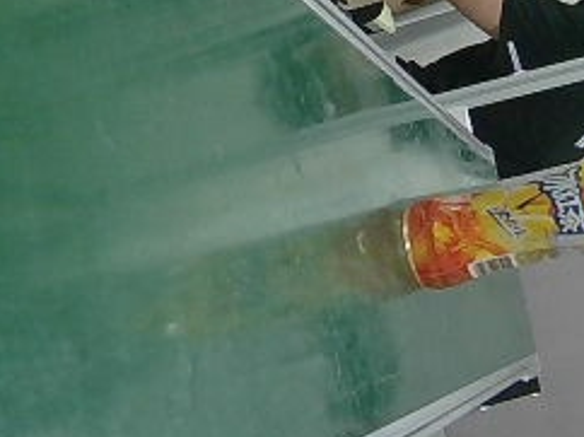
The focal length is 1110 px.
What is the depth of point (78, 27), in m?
0.354
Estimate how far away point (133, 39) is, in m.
0.396
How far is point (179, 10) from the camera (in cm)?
45.0
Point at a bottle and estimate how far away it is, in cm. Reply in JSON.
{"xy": [544, 230], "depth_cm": 83.1}
